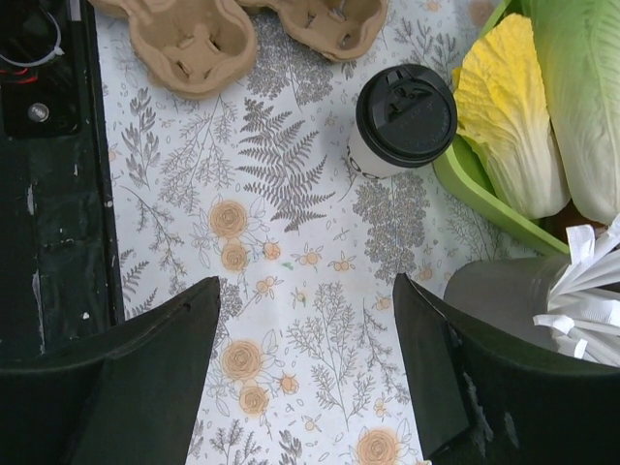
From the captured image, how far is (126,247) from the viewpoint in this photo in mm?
386

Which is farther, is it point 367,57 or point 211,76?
point 367,57

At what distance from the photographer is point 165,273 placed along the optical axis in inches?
15.30

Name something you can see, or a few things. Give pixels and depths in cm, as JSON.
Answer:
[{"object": "green bowl", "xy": [480, 205], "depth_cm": 39.2}]

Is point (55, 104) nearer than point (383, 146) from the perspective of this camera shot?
No

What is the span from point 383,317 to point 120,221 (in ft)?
0.96

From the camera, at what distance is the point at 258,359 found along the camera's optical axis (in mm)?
391

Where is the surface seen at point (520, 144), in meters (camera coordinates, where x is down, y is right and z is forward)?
(-0.089, 0.204, 0.366)

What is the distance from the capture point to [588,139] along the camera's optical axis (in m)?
0.33

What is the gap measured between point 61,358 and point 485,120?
1.266 ft

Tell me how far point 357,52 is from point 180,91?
0.607 ft

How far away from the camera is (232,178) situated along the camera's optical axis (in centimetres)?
40.9

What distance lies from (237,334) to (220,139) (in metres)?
0.21

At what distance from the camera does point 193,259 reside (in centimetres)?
39.4

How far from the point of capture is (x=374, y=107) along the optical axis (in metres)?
0.31

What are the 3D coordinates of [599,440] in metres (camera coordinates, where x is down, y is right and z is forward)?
(0.026, 0.037, 0.049)

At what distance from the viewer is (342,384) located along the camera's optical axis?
0.40 metres
